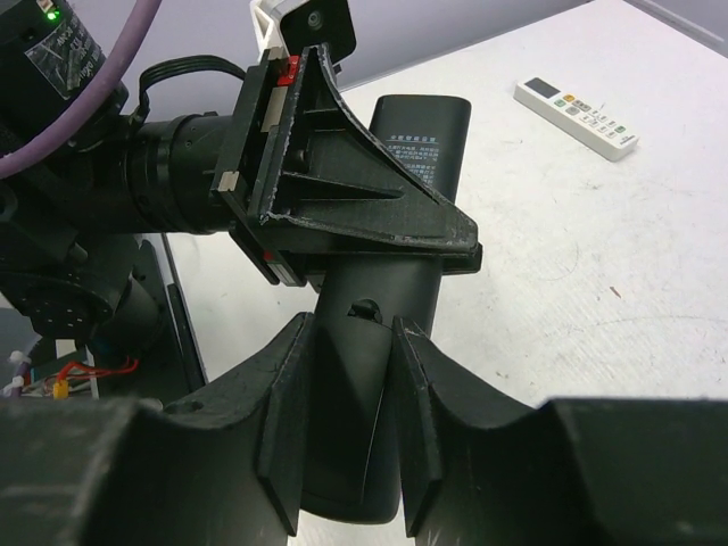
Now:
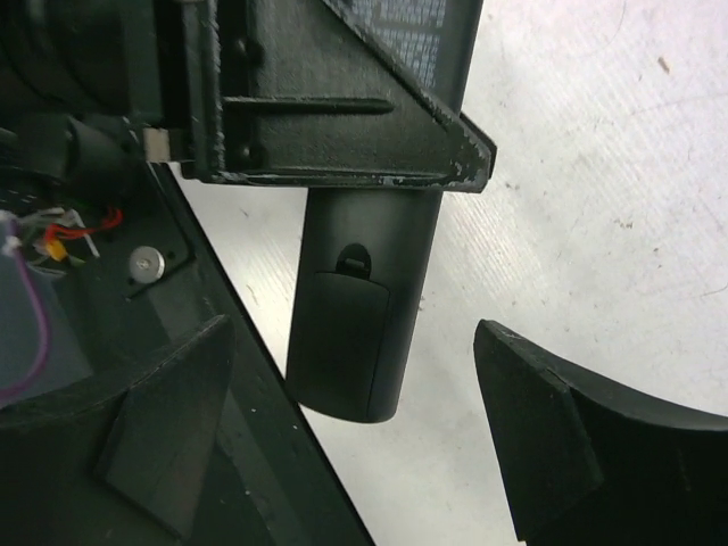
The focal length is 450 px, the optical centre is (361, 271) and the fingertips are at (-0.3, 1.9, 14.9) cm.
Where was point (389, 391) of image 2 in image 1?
[390, 473]
